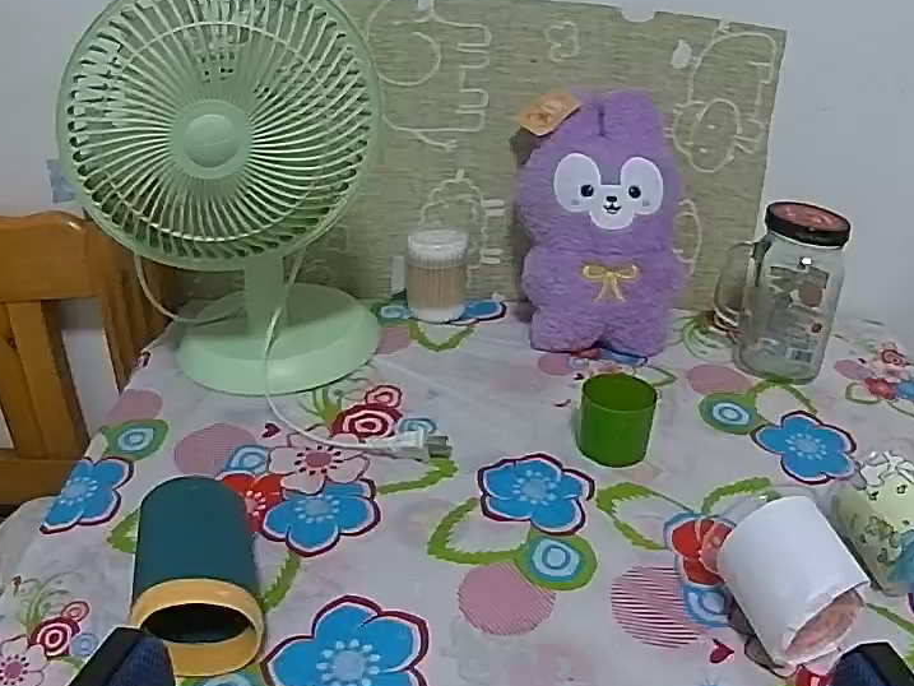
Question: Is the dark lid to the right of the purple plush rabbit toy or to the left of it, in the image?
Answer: right

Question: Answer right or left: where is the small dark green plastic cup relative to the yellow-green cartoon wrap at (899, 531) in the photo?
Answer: left

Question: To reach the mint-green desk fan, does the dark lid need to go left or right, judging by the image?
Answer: left

